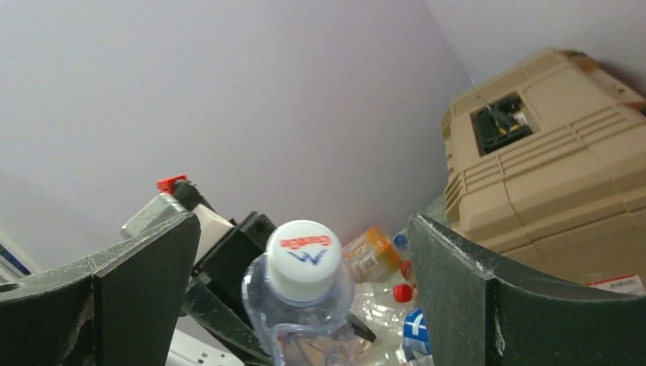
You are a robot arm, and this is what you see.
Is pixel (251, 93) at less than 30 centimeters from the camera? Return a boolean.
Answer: false
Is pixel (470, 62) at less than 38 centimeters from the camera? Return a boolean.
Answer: false
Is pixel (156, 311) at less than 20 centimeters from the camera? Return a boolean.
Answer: true
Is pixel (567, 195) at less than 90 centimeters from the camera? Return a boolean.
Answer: true
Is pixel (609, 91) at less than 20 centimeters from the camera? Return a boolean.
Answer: false
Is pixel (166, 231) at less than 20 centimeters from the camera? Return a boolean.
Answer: true
